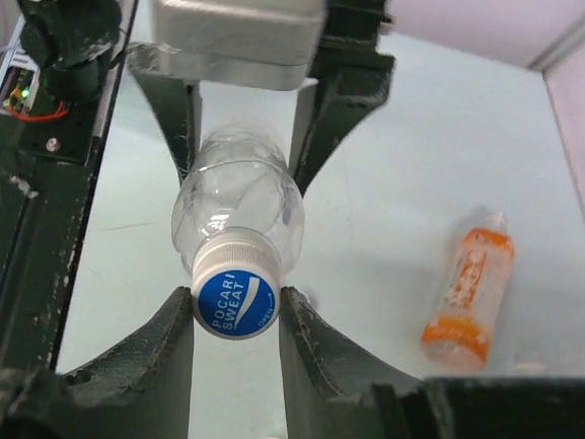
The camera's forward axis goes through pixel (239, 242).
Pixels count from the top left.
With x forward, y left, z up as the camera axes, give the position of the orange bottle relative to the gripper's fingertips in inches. 12.2, -9.3, -2.8
